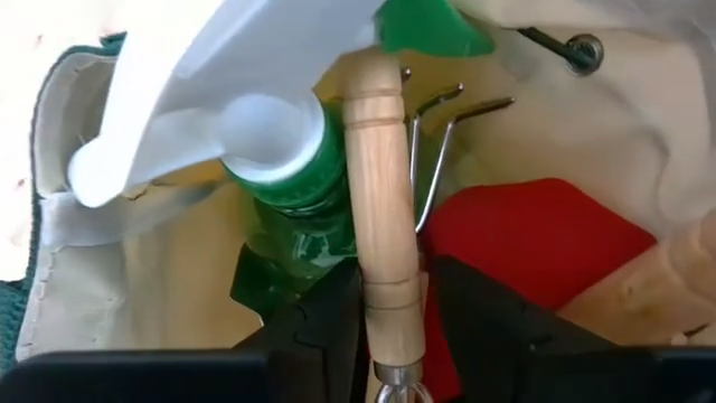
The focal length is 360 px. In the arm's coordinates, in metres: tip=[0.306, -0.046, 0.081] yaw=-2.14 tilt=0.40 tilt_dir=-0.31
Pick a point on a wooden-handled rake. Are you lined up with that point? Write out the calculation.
Wooden-handled rake: pixel (380, 168)
Going straight down, the gripper lands at: (394, 269)
Gap right in the image ≈ -0.003 m
Gap up in the image ≈ 0.028 m
Image right, in the arm's axes = (cos(yaw), sin(yaw)) = (cos(-2.14), sin(-2.14)) = (-0.539, -0.842)
Image up, in the arm's axes = (-sin(yaw), cos(yaw)) = (0.842, -0.539)
Move = gap right × image right + gap up × image up = -0.003 × (-0.539, -0.842) + 0.028 × (0.842, -0.539) = (0.025, -0.013) m
Target = tip + move = (0.306, -0.046) + (0.025, -0.013) = (0.331, -0.059) m
Length of the move = √(0.025² + (-0.013)²) = 0.028 m
Lined up (within 0.02 m)? 0.028 ≥ 0.02, so no
